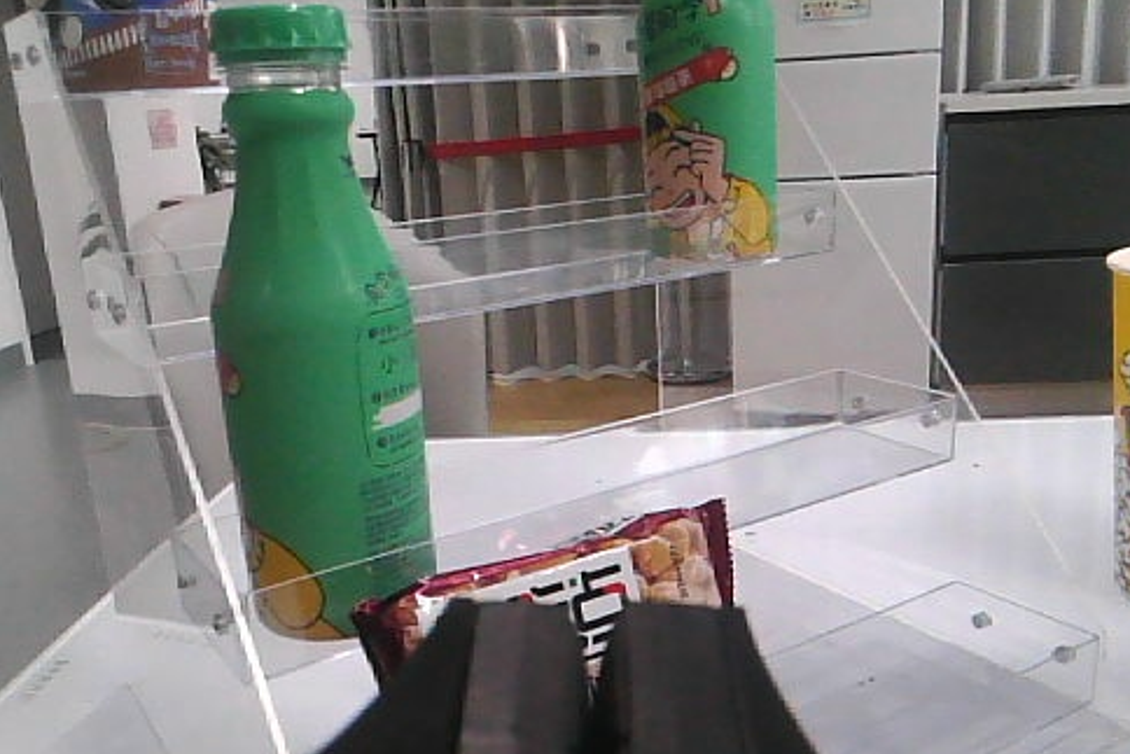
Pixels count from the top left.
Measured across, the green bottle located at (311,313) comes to 6.1 cm.
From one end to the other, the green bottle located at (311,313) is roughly 19.9 cm.
